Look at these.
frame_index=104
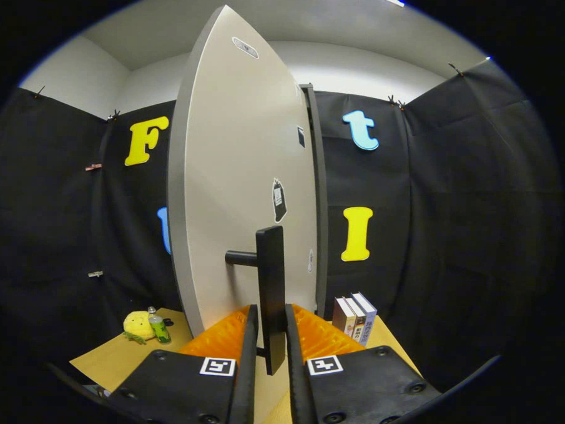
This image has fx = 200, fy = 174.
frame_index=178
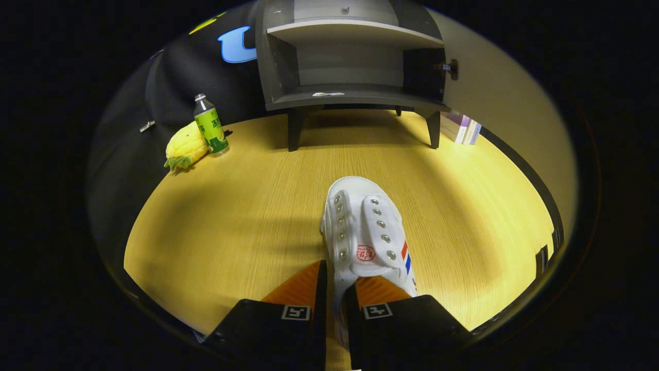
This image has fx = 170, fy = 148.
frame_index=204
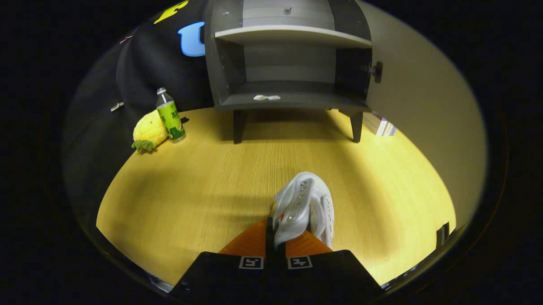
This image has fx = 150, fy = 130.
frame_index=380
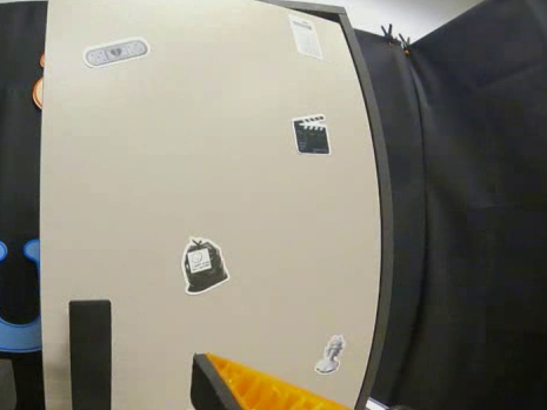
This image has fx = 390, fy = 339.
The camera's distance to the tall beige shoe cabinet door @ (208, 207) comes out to 0.314 m.
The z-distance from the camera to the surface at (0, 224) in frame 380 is 0.606 m.
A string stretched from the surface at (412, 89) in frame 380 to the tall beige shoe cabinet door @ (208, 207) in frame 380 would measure 1.127 m.
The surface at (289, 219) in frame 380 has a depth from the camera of 0.358 m.
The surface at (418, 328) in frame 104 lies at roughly 0.723 m from the camera.
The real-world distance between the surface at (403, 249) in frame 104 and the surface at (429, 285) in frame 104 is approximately 0.276 m.
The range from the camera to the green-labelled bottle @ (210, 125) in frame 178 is 0.282 m.
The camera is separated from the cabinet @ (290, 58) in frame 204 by 0.446 m.
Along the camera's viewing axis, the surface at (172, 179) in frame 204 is 0.272 m out.
